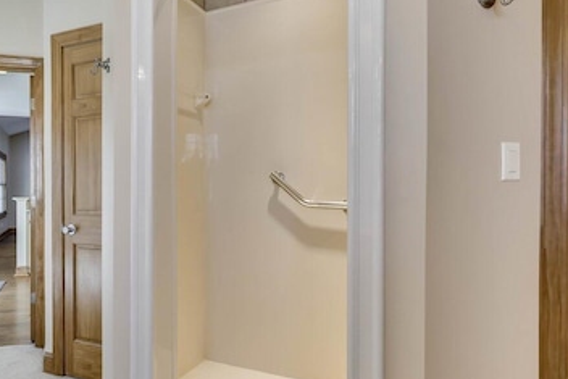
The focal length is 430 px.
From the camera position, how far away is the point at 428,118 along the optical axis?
1.25 m

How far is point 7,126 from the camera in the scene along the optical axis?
9.28m

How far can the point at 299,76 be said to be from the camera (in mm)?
2400

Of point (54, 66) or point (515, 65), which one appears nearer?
point (515, 65)

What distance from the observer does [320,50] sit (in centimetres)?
235

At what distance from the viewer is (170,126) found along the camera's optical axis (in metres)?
1.66

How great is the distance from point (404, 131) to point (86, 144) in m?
1.92

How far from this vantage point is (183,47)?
225 cm

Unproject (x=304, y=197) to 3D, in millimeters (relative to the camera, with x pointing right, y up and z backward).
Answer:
(83, -47, -2409)

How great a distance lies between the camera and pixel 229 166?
2517 millimetres

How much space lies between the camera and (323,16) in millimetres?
2333

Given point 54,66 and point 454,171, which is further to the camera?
point 54,66

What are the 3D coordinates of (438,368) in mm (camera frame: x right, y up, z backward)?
(402, -492, -1279)

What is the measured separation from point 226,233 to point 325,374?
93cm

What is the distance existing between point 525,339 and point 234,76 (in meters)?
1.81

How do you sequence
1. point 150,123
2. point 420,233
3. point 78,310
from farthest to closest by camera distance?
point 78,310, point 150,123, point 420,233

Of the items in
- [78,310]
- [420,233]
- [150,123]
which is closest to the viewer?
[420,233]

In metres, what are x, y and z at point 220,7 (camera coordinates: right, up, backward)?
(-0.39, 1.05, -2.52)

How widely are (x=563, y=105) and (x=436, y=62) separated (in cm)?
76

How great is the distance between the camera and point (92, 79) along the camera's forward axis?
2456mm

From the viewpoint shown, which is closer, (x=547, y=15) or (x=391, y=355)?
(x=391, y=355)

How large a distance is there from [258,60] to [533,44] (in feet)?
4.38

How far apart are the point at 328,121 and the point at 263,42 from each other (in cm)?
58
